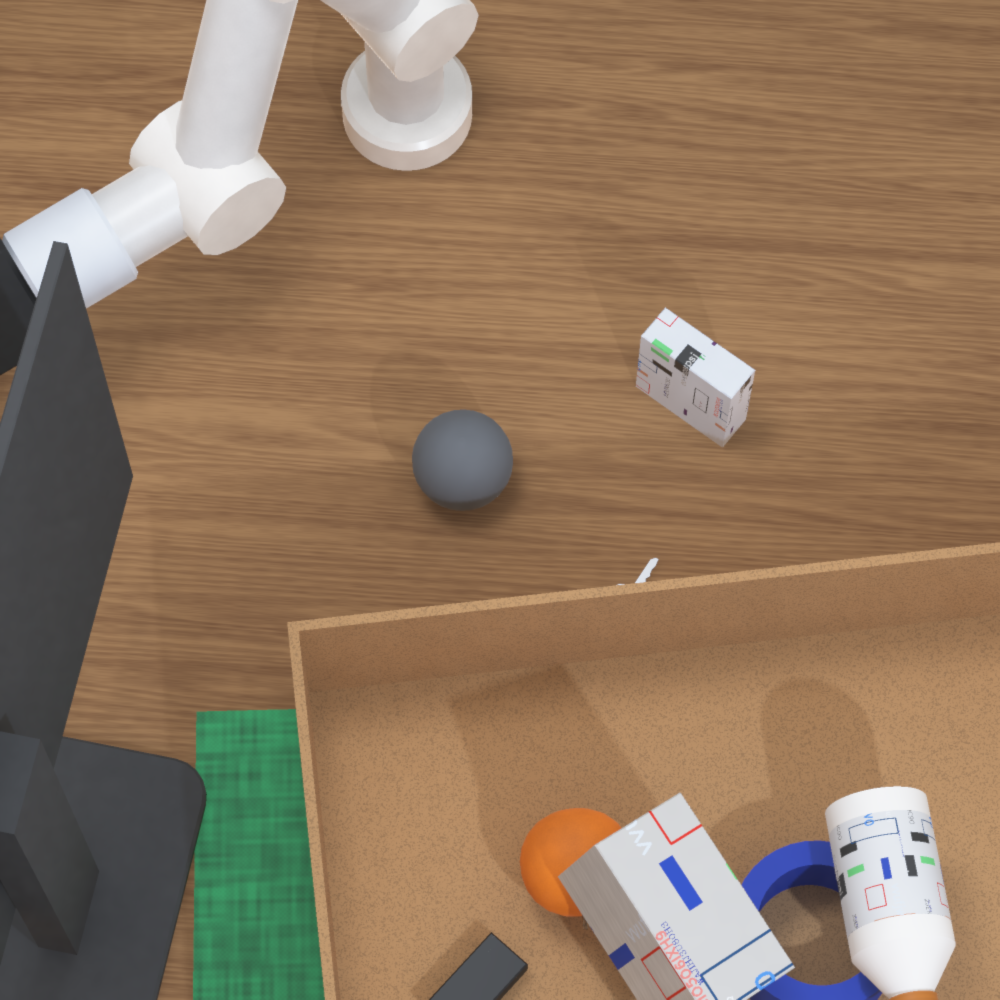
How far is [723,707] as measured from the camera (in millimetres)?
1955

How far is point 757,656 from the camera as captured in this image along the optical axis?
1969mm

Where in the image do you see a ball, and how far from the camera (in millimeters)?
[462,460], 1956 millimeters

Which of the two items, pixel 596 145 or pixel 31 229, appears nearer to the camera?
pixel 31 229

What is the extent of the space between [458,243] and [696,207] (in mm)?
168

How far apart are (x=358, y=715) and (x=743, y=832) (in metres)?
0.259

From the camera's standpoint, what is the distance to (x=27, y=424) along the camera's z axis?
1602 millimetres

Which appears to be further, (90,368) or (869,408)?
(869,408)

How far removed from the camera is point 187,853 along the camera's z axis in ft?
6.265

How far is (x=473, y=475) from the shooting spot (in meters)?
1.958

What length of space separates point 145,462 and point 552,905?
0.419m

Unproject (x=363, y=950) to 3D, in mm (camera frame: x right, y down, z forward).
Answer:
(-86, 282, 1893)

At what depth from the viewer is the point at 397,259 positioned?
208.3 centimetres

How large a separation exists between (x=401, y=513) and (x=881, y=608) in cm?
32.4

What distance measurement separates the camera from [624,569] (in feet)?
6.548

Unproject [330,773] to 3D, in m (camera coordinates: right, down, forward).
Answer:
(-0.109, 0.175, 1.937)

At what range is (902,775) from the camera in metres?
1.938

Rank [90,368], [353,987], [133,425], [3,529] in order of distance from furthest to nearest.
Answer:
[133,425] → [353,987] → [90,368] → [3,529]
